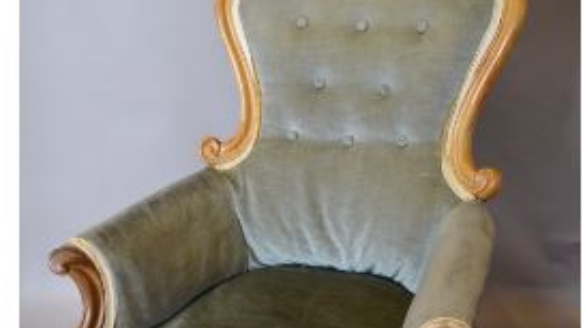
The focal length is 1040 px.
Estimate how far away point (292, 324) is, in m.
1.677
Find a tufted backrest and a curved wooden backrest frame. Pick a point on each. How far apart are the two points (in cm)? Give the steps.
Tufted backrest: at (359, 88), depth ≈ 184.3 cm
Curved wooden backrest frame: at (474, 78), depth ≈ 175.7 cm
Gap in the image plane ≈ 19.0 cm
Depth gap = 184.3 - 175.7 = 8.6 cm
Straight-line distance = √(gap in the image plane² + depth gap²) = √(19.0² + 8.6²) = 20.9 cm
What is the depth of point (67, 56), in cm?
233.5
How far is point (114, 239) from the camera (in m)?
1.607
